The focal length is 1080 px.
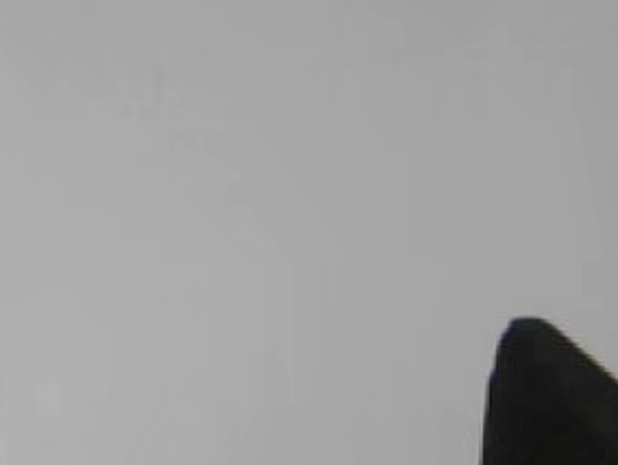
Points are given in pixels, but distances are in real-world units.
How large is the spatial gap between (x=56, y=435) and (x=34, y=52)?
175mm

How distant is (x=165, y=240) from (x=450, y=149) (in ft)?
0.391

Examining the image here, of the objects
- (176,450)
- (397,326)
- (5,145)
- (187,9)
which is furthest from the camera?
(187,9)

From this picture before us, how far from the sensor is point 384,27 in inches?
18.41

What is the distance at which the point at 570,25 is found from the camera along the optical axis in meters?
0.474

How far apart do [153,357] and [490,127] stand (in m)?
0.166

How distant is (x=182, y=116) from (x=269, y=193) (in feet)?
0.171

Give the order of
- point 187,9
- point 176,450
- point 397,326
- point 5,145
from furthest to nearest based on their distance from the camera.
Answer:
point 187,9, point 5,145, point 397,326, point 176,450

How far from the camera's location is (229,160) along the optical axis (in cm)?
42.1

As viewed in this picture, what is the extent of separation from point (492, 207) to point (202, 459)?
14.7 centimetres

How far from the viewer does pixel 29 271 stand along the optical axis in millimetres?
387

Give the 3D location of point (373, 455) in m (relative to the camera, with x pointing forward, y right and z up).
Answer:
(0.355, 0.020, -0.071)

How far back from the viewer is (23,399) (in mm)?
358

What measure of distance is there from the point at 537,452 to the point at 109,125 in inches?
13.51

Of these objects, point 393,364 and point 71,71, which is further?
point 71,71

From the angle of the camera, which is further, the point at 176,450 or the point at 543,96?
the point at 543,96

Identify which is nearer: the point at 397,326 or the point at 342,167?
the point at 397,326

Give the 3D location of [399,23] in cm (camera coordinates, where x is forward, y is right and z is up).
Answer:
(47.0, 3.9, 9.1)

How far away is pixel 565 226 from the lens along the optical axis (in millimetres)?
411

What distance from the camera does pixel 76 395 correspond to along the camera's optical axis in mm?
360

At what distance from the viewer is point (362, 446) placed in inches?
14.01

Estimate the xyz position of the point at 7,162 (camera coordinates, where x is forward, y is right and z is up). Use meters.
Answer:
(0.415, -0.117, 0.027)

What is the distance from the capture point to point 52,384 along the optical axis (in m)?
0.362
